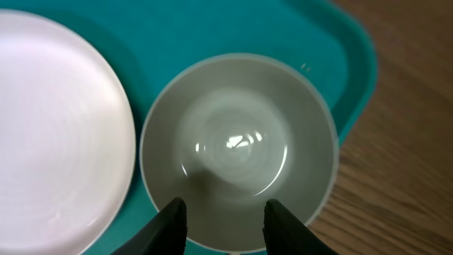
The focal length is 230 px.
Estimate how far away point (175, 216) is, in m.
0.079
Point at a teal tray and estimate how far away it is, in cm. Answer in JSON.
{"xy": [153, 36], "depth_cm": 18.7}
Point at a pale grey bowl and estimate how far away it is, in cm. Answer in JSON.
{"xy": [239, 131], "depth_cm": 18.4}
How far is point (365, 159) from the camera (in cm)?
19.4
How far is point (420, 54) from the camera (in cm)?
20.0
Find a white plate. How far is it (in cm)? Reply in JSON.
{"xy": [68, 133], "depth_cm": 17.9}
